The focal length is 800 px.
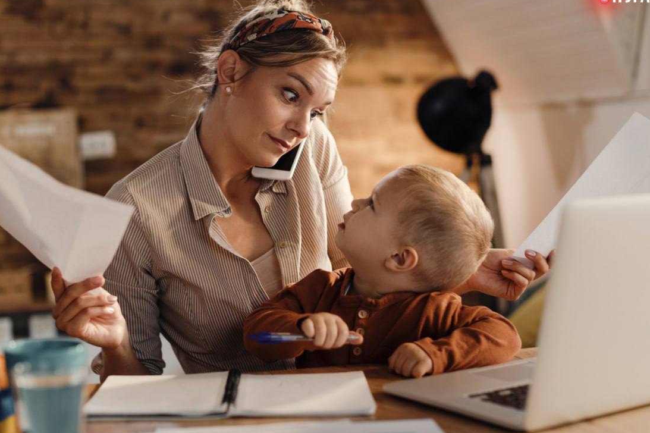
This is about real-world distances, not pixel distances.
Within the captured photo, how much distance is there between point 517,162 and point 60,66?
7.54ft

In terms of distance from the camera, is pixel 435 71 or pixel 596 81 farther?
pixel 435 71

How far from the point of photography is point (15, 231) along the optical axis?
1021 millimetres

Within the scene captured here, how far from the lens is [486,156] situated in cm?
350

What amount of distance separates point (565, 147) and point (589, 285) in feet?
9.47

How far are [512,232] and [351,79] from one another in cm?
114

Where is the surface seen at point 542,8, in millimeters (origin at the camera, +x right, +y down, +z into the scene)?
(909, -871, 3337)

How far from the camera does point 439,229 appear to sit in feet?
4.15

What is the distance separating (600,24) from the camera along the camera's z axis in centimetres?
303

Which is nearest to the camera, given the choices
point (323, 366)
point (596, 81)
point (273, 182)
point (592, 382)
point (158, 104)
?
point (592, 382)

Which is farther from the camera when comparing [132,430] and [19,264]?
[19,264]

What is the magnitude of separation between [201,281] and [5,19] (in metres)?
2.88

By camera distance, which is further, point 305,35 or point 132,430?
point 305,35

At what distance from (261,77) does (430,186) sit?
1.38 ft

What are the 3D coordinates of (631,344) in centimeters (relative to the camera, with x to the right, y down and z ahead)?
(34, 14, 90)

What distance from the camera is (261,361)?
1.47m

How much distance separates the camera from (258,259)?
5.01 ft

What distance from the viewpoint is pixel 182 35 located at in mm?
3939

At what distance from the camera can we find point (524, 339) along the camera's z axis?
254cm

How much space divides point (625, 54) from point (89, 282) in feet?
8.61

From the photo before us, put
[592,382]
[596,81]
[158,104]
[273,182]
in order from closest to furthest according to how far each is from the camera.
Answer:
[592,382] < [273,182] < [596,81] < [158,104]

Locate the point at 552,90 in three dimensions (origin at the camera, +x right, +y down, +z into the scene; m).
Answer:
(1.03, -0.57, 3.63)

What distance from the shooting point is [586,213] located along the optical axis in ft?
2.59
